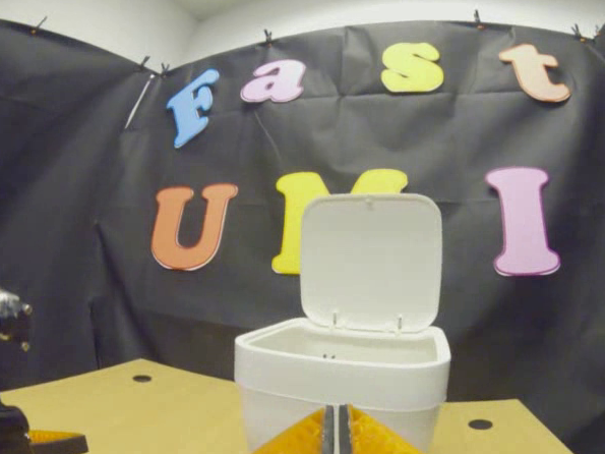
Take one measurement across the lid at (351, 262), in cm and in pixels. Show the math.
Physical span ≈ 19.8 cm
Edges: (300, 262), (441, 262)
Span in pixels = 441 - 300 = 141 px
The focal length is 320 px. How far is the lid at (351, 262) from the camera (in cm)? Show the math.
Depth = focal length × physical span / span in pixels = 320 × 19.8 / 141 = 44.9 cm
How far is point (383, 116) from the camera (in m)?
0.819
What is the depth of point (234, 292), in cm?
86.5
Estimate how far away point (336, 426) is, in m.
0.128
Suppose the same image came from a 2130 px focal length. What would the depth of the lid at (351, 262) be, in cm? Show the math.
Depth = focal length × physical span / span in pixels = 2130 × 19.8 / 141 = 299.1 cm
